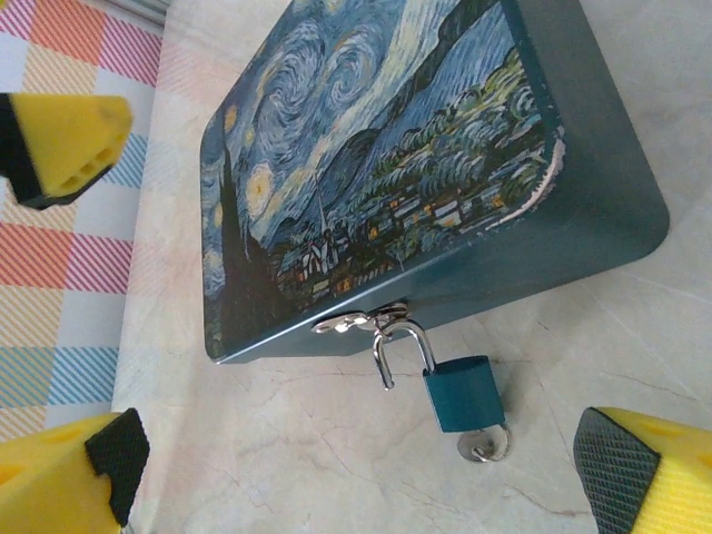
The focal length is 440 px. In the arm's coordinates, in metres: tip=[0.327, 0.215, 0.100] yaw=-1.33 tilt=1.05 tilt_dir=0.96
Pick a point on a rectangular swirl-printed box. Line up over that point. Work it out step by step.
Rectangular swirl-printed box: at (367, 189)
Where the gripper would land: (556, 411)
Error right in the image: about -0.009 m
Error up in the image: about 0.063 m
Image right, in the arm's axes = (cos(yaw), sin(yaw)) = (cos(-1.33), sin(-1.33)) = (0.238, -0.971)
Image up, in the arm's axes = (-sin(yaw), cos(yaw)) = (0.971, 0.238)
Move = error right * image right + error up * image up = -0.009 * (0.238, -0.971) + 0.063 * (0.971, 0.238) = (0.059, 0.024) m
Target = tip + move = (0.327, 0.215) + (0.059, 0.024) = (0.386, 0.239) m
Distance to move = sqrt(0.059^2 + 0.024^2) = 0.064 m
Lined up already (within 0.02 m)? 0.064 >= 0.02, so no
